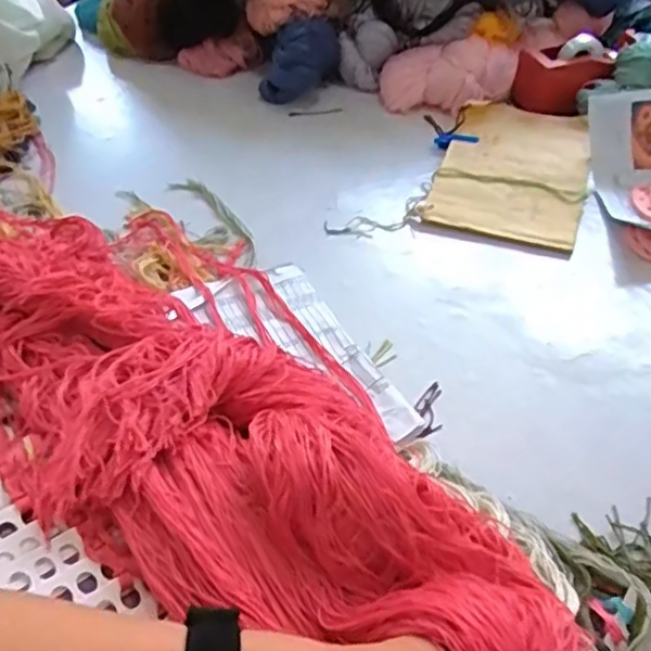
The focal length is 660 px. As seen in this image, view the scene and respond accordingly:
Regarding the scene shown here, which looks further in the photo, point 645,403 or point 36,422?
point 645,403

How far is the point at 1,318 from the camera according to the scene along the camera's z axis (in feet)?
1.546

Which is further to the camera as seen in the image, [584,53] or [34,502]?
[584,53]

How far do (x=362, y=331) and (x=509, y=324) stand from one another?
0.123 meters

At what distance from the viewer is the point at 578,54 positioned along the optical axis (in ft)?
2.412

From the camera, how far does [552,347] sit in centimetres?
53.4

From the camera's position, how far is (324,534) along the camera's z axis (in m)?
0.338

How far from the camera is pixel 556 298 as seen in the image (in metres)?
0.570

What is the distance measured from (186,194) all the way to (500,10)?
0.441 metres

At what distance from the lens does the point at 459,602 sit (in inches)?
11.66

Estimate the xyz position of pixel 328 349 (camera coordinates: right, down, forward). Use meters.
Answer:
(0.002, 0.019, 0.524)

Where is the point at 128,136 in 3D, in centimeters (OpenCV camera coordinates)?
(-24.1, -23.2, 80.7)

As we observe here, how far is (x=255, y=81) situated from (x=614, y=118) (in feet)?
1.397

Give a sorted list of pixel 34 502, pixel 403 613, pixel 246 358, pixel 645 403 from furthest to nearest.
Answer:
1. pixel 645 403
2. pixel 246 358
3. pixel 34 502
4. pixel 403 613

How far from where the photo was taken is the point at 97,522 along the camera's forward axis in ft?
1.217

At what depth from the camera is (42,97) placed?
35.61 inches

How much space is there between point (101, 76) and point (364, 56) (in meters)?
0.369

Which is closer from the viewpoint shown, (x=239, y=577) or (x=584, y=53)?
(x=239, y=577)

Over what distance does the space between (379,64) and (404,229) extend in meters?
0.280

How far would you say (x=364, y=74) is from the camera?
814 millimetres

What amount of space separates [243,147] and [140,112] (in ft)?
0.537

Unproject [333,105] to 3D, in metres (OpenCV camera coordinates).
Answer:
(0.010, -0.268, 0.804)

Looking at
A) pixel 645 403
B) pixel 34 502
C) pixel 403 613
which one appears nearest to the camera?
pixel 403 613
